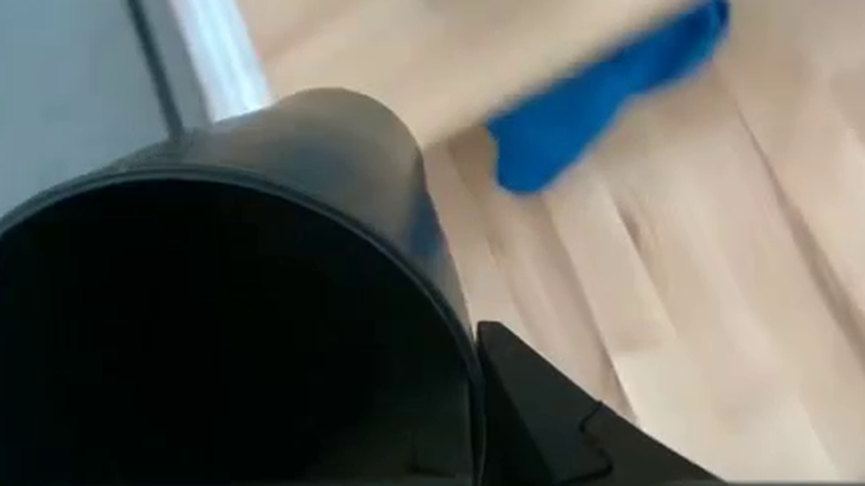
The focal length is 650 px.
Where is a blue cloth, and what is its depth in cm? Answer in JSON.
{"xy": [550, 129], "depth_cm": 43.6}
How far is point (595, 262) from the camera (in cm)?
43.8
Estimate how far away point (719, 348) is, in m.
0.40
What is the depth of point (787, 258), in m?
0.39
